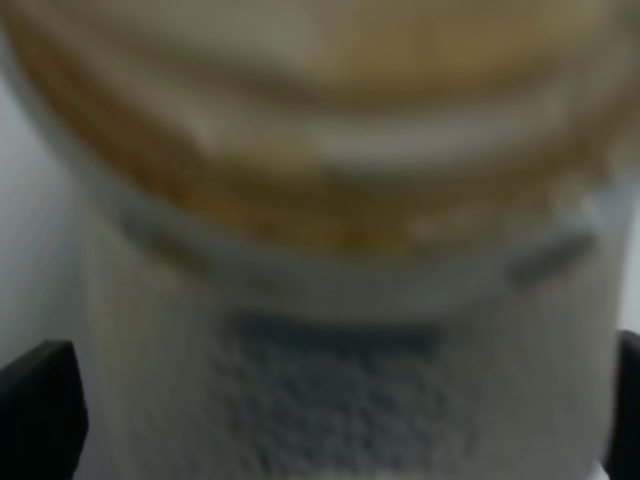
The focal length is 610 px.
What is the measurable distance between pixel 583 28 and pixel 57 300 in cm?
19.0

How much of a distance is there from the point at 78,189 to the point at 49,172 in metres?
0.010

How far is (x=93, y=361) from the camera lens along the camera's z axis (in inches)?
5.98

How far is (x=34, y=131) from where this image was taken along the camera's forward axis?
180 millimetres

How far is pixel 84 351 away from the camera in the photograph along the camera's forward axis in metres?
0.152

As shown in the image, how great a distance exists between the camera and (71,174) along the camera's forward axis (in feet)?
0.571

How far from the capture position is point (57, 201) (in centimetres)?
17.0

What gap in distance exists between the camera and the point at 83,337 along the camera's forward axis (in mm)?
153

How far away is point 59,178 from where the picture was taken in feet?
0.568

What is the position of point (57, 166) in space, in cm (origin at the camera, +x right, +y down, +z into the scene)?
(-7.5, -2.1, 17.5)

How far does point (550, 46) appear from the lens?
8.45 inches

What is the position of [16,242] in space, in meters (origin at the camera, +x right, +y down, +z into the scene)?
(-0.081, 0.000, 0.164)

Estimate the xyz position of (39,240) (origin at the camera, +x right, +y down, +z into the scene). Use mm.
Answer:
(-75, 0, 164)

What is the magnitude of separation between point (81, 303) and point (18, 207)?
35 millimetres

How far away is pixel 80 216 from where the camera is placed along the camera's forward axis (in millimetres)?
168
